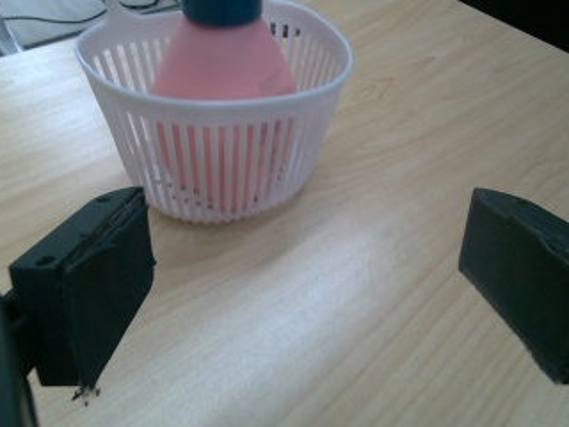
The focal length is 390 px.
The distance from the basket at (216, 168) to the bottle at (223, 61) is 2.1 inches.
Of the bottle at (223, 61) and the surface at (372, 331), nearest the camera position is the bottle at (223, 61).
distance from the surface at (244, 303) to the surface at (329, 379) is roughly 2.4 inches
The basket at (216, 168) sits 7.9 inches from the camera.
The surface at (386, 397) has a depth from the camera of 7.5 inches.
